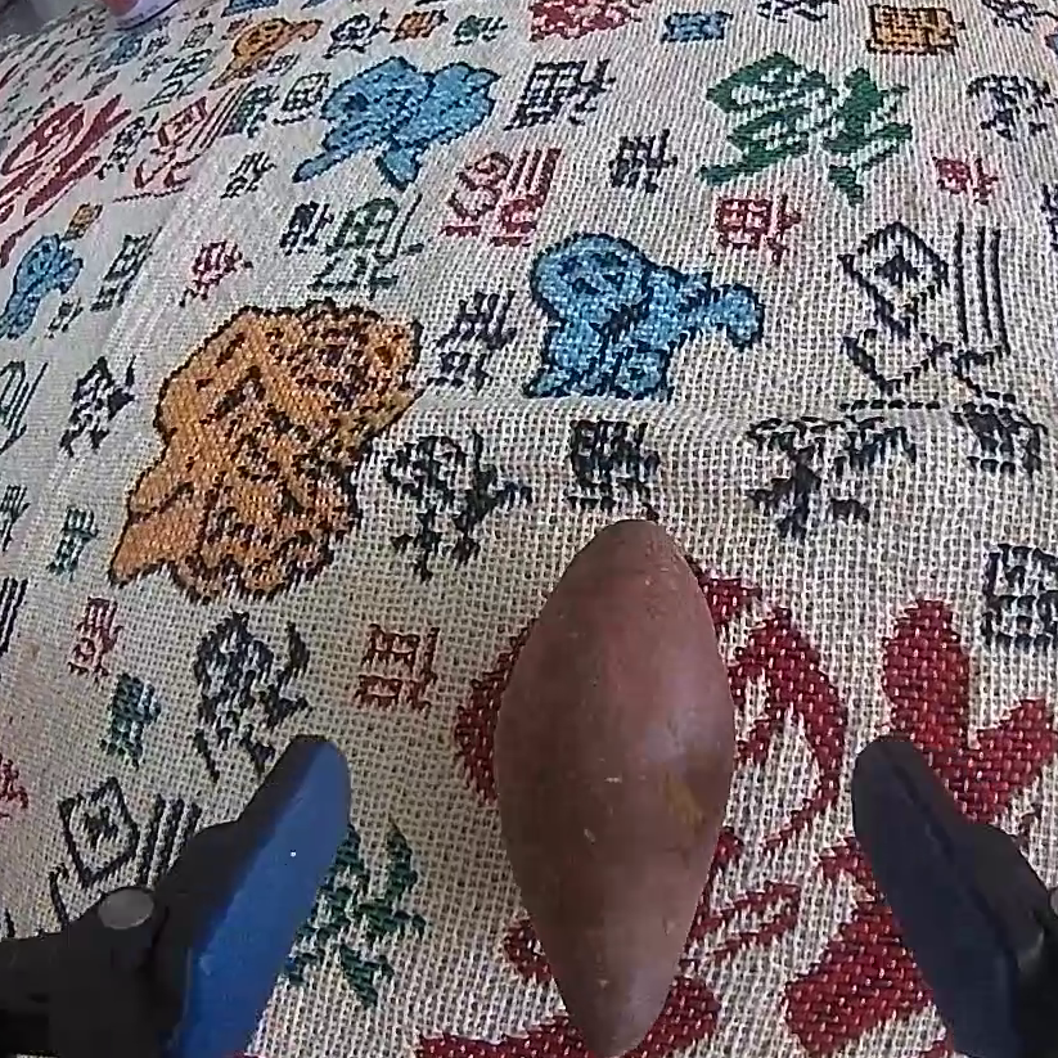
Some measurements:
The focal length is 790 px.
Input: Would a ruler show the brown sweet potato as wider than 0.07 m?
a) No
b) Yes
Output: a
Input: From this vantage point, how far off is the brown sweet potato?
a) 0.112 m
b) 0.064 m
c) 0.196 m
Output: a
